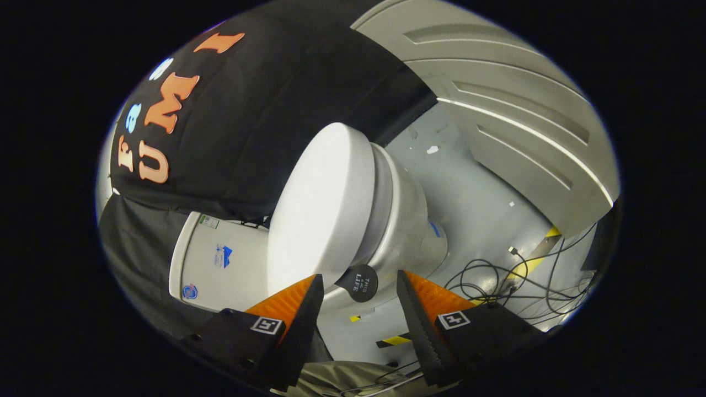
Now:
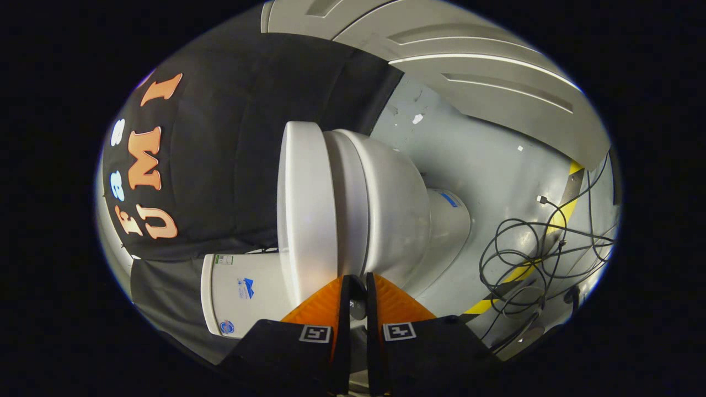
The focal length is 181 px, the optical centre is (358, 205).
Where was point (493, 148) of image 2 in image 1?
[488, 195]
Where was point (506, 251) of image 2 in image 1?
[468, 284]
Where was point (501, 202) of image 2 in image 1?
[477, 243]
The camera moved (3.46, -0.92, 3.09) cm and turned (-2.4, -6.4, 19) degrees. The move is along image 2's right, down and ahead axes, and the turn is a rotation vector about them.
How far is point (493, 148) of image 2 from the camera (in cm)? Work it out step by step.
Same point in image 1: (488, 195)
Lens distortion: too large to triangulate
Estimated depth ≈ 22.5 cm
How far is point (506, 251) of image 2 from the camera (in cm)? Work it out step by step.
Same point in image 1: (468, 284)
Lens distortion: too large to triangulate
Estimated depth ≈ 20.4 cm
